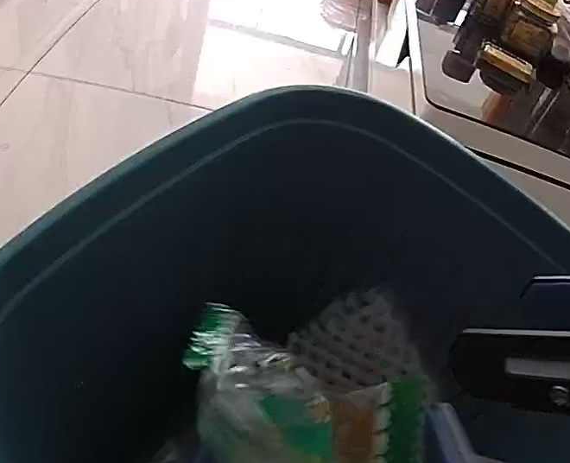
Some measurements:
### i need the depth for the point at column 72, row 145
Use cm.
106.3 cm

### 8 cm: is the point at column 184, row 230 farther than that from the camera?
yes

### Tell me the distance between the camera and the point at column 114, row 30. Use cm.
138.7 cm

